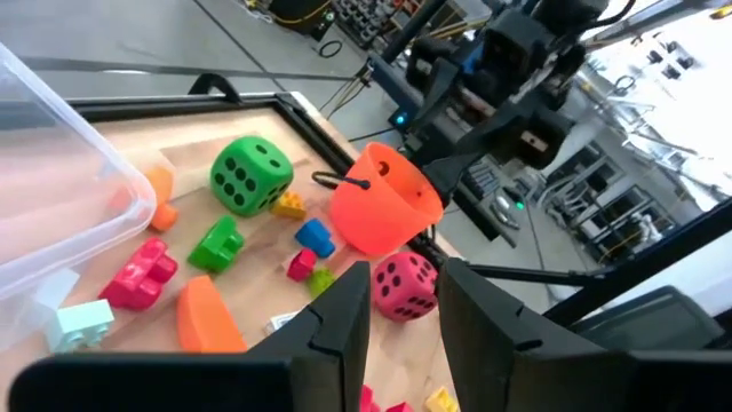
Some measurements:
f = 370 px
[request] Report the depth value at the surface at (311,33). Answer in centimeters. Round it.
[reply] 517 cm
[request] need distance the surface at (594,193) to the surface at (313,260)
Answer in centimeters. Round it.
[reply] 560 cm
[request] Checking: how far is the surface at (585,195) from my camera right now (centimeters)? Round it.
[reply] 514 cm
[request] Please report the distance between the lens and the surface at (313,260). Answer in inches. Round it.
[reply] 19 in
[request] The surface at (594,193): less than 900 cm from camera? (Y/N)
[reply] Y
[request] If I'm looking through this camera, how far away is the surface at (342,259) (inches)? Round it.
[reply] 23 in
